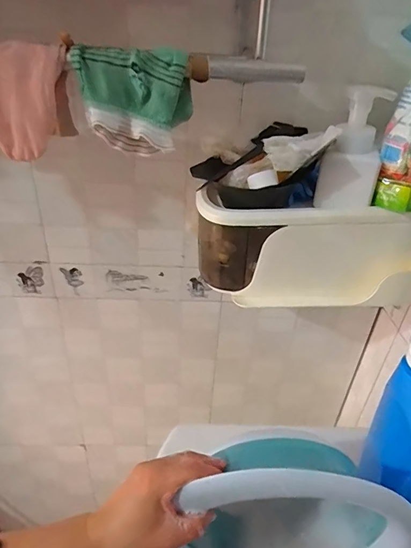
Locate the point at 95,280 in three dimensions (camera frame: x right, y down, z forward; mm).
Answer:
(-194, 12, 682)

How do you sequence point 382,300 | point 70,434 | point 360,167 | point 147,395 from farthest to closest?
1. point 70,434
2. point 147,395
3. point 382,300
4. point 360,167

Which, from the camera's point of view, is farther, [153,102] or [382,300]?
[382,300]

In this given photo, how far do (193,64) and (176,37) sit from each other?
159 millimetres

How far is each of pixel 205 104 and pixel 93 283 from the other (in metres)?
0.355

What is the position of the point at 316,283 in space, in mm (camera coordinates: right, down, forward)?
(149, 13, 518)

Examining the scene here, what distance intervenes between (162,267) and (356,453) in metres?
0.453

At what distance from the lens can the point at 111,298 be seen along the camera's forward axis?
0.701m

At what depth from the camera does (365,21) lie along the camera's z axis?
18.58 inches

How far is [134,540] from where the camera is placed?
1.109 ft

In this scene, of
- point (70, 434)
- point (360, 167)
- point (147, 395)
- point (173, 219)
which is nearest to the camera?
point (360, 167)

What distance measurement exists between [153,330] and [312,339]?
320 millimetres

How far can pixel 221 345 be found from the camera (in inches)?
30.42

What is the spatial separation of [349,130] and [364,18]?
0.490 feet

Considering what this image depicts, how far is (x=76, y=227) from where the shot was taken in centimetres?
62.6

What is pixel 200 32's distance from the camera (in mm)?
504

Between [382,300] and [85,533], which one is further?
[382,300]

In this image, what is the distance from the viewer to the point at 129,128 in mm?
411

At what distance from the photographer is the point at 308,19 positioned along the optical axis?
47.1 centimetres

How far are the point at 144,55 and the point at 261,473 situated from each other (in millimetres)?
407

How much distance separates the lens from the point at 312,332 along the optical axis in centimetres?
77.1

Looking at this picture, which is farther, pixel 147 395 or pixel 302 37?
pixel 147 395

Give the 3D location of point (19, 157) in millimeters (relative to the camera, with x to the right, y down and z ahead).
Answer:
(-191, -119, 396)
